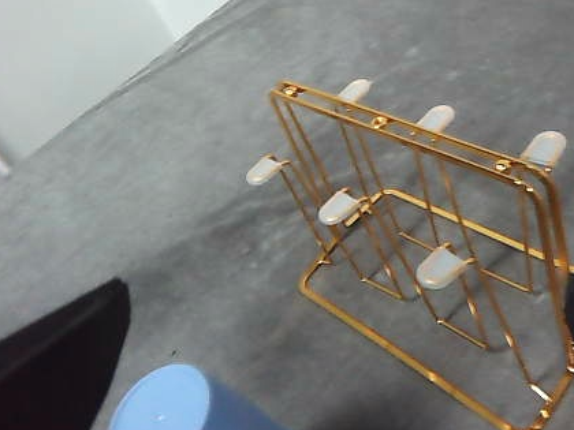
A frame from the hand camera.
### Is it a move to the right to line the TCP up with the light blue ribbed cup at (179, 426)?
no

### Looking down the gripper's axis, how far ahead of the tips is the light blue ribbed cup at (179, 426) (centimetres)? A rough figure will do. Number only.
13

